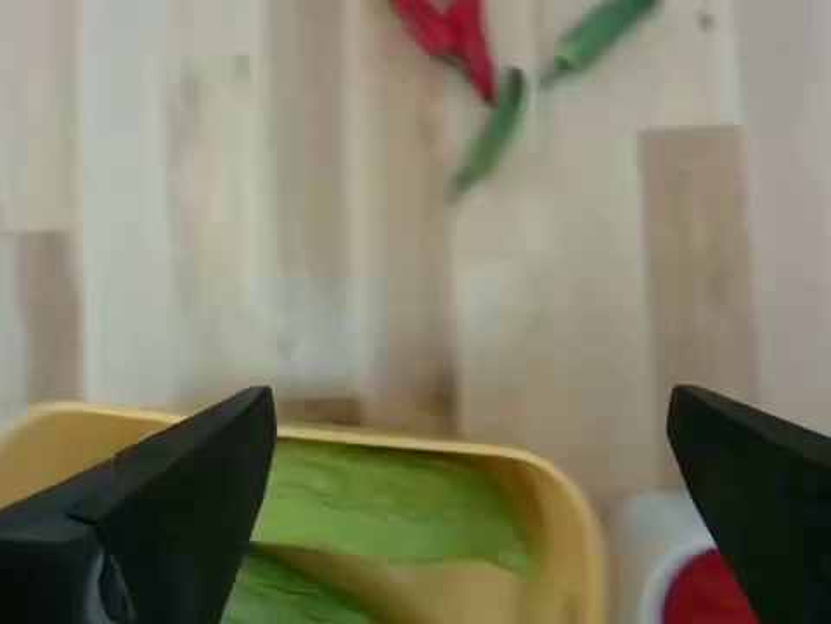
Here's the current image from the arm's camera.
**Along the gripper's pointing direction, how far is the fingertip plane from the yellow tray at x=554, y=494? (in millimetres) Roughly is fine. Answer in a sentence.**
It's 64 millimeters.

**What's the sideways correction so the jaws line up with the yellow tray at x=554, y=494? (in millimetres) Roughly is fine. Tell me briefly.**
36 millimeters right or so.

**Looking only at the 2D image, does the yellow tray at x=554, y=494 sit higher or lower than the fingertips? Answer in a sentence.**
The yellow tray at x=554, y=494 is lower in the 2D image.

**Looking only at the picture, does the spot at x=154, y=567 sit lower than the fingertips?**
Yes.

